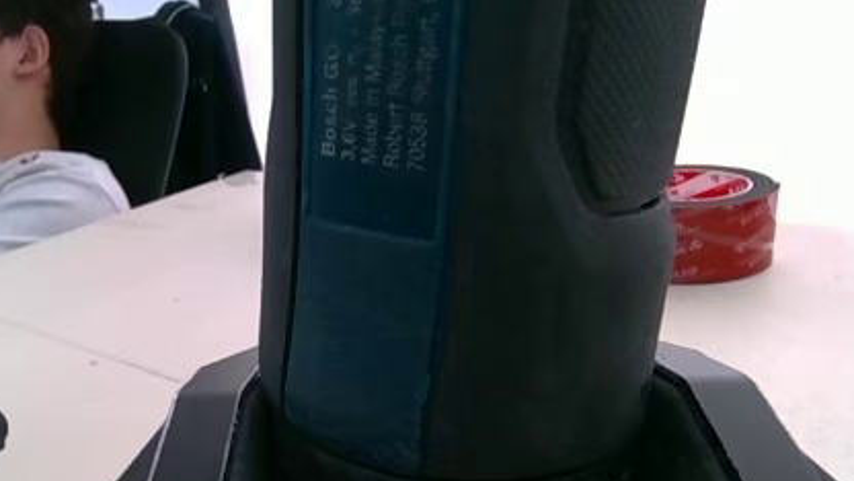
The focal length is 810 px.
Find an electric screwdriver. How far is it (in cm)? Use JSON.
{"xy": [489, 7], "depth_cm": 5.6}
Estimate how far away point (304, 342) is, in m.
0.07
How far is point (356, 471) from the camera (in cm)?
7.2
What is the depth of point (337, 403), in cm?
7.0
